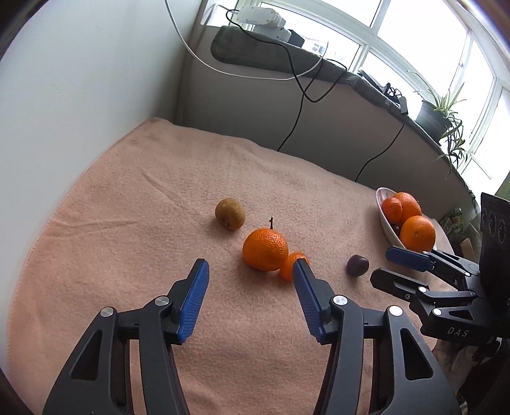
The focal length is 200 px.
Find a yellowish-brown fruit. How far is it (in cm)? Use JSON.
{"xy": [229, 212], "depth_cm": 17.0}
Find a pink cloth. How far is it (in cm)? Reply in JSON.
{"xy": [130, 231], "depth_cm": 14.4}
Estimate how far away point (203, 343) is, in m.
0.11
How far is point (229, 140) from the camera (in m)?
0.29
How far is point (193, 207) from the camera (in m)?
0.18
